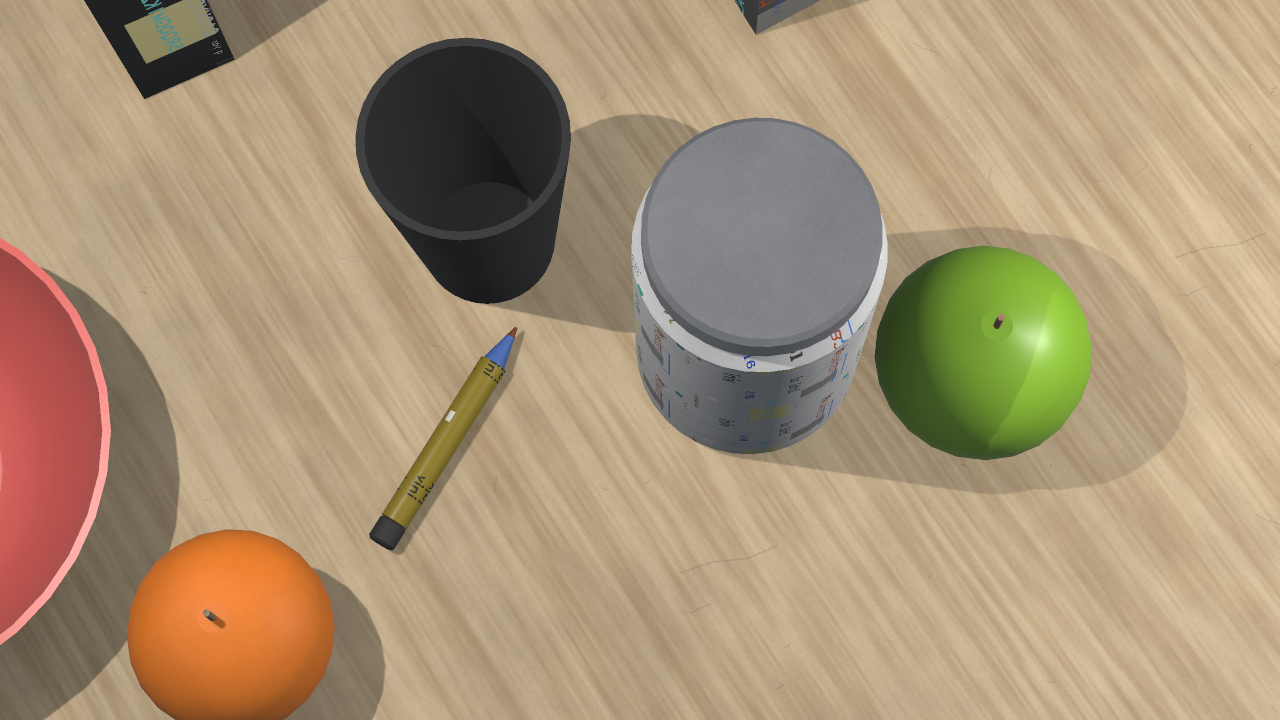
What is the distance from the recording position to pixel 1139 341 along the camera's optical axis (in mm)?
825

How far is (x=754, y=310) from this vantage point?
0.680 m

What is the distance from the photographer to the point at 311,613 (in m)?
0.751

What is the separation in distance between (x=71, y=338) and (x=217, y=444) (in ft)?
0.226

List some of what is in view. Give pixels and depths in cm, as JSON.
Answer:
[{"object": "jar", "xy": [755, 283], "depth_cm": 68.2}, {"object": "cup", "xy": [469, 163], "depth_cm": 82.4}]

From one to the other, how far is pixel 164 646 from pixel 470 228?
0.202 meters

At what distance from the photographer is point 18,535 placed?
2.634 ft

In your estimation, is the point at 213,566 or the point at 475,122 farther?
the point at 475,122

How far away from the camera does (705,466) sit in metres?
0.814

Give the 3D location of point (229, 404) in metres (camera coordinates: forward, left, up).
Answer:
(0.823, 0.155, -0.017)

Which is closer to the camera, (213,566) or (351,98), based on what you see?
(213,566)

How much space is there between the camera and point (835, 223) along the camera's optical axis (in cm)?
68.7

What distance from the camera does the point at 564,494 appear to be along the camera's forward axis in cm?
81.2

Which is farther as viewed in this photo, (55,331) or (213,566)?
(55,331)

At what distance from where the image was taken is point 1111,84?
2.797 feet

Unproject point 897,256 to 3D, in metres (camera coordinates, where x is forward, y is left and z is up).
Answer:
(0.835, -0.099, 0.040)

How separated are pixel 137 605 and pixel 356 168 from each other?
0.197 meters

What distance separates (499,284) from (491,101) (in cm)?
6.8
